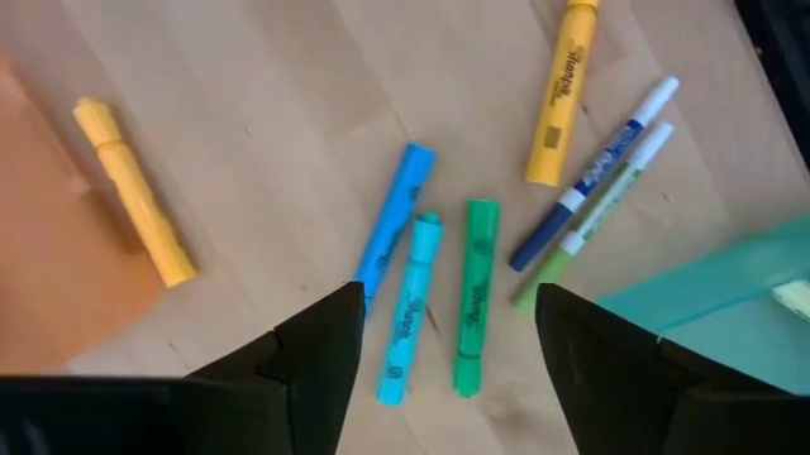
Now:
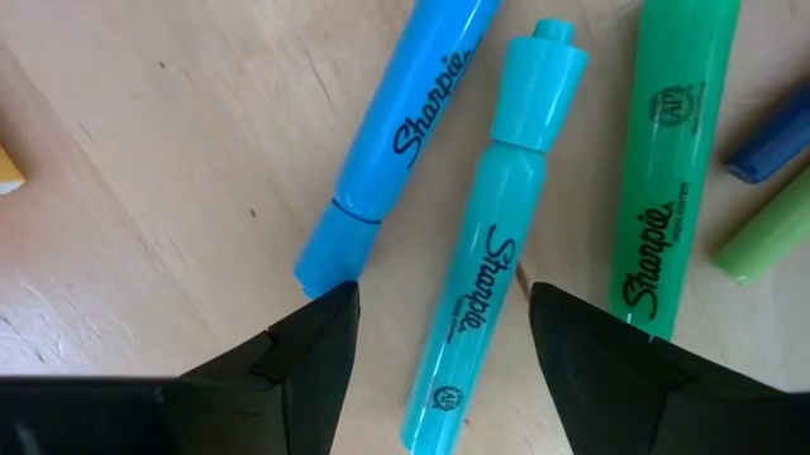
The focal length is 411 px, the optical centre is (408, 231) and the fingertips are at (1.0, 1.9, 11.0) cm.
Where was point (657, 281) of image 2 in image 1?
[479, 315]
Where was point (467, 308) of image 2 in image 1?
[401, 329]
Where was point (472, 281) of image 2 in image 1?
[402, 316]
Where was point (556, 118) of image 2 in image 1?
[434, 251]
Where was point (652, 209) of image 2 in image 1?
[476, 285]
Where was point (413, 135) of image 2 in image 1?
[383, 261]
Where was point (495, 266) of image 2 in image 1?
[412, 309]
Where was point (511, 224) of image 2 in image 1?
[418, 291]
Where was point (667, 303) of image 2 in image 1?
[482, 325]
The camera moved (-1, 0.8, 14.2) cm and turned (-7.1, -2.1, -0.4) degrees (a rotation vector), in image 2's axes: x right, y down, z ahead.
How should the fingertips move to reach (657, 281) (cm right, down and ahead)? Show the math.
Same point in image 1: (479, 315)
Lens distortion: small
With the camera's turn undone = (479, 315) rotated by (7.1, 2.1, 0.4) degrees = (493, 264)
Parallax in x = 493 - 657 = -164 px
Pixels from centre = 493 - 408 = 85 px
Depth = (focal length * move right - pixels from centre * move ahead) / parallax = (411 * (-1) - 85 * 14.2) / (-164) = (-411 - 1207) / (-164) = -1618 / (-164) = 9.9 cm
Right of the camera = (x - centre x) * depth / focal length = (657 - 408) * 9.9 / 411 = 6.0 cm
Down from the camera = (y - centre y) * depth / focal length = (281 - 231) * 9.9 / 411 = 1.2 cm
From the fingertips = (right, down, depth) - fingertips = (6.0, 1.2, 9.9) - (1.0, 1.9, 11.0) = (5.0, -0.7, -1.1) cm
Between the fingers? no
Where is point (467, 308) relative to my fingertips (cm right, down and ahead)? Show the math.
Same point in image 1: (401, 329)
Lens distortion: small
With the camera's turn undone = (401, 329) rotated by (7.1, 2.1, 0.4) degrees = (416, 276)
Parallax in x = 416 - 467 = -51 px
Pixels from centre = 416 - 408 = 8 px
Depth = (focal length * move right - pixels from centre * move ahead) / parallax = (411 * (-1) - 8 * 14.2) / (-51) = (-411 - 113.6) / (-51) = -524.6 / (-51) = 10.3 cm
Right of the camera = (x - centre x) * depth / focal length = (467 - 408) * 10.3 / 411 = 1.5 cm
Down from the camera = (y - centre y) * depth / focal length = (308 - 231) * 10.3 / 411 = 1.9 cm
From the fingertips = (right, down, depth) - fingertips = (1.5, 1.9, 10.3) - (1.0, 1.9, 11.0) = (0.5, 0.0, -0.7) cm
Between the fingers? yes
